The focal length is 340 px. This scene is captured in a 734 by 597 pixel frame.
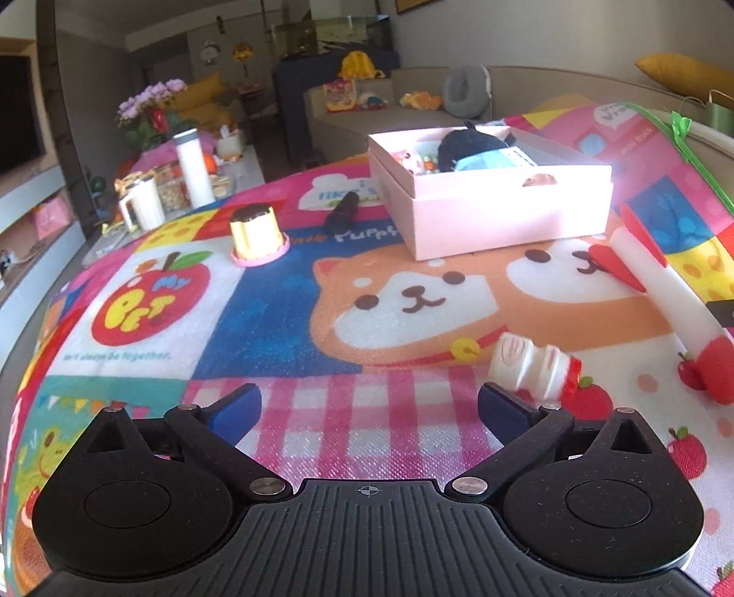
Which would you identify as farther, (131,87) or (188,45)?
(188,45)

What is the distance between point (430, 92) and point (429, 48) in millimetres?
569

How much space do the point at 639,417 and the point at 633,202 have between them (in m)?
0.35

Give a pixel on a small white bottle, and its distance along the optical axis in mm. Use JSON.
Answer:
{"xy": [535, 367], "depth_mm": 139}

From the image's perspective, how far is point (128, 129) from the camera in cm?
126.2

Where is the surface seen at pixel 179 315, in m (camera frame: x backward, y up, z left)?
(-0.246, -0.010, 0.149)

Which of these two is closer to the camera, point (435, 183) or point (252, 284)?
point (435, 183)

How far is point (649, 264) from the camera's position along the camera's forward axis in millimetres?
189

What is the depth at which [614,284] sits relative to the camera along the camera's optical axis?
0.701ft

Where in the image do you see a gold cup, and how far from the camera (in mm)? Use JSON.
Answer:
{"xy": [256, 229], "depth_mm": 281}

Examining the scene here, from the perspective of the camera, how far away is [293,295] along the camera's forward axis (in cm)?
25.1

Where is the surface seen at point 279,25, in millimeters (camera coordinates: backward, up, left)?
(-2054, 2251, 706)

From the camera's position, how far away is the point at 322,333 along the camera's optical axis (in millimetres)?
213

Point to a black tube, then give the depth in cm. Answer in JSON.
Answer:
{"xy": [341, 213], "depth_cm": 31.6}

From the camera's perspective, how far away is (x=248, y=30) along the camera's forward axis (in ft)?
13.41

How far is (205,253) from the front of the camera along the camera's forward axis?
326 millimetres

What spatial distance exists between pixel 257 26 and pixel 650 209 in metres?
6.20

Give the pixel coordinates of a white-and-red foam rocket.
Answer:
[665,294]

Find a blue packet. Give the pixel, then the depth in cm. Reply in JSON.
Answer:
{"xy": [486, 160], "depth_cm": 27.7}

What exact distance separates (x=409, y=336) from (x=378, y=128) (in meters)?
1.45

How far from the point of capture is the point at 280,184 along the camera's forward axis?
0.47 meters

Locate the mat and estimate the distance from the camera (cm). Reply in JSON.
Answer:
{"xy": [275, 294], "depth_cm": 25.3}

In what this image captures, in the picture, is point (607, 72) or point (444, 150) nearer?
point (444, 150)
